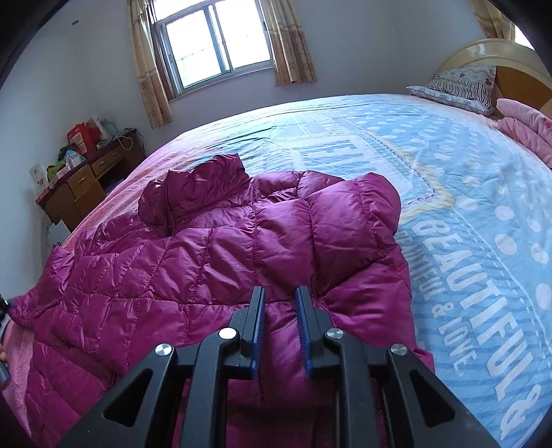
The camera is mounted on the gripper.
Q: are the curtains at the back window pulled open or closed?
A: they're pulled open to the sides.
Q: Compare the magenta puffer jacket at x=221, y=262 with the point at x=192, y=213: which one is closer to the camera?
A: magenta puffer jacket at x=221, y=262
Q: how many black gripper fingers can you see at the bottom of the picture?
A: two fingers
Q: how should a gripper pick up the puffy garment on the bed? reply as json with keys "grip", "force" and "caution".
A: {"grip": "pinch a thick fold of the fabric", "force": "gentle but firm", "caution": "lift slowly so the thin shell doesn't snag or tear"}
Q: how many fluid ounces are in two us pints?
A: two us pints is 32 fluid ounces.
Q: Which has more distance from the camera: the point at x=247, y=125 or the point at x=236, y=89?
A: point at x=236, y=89
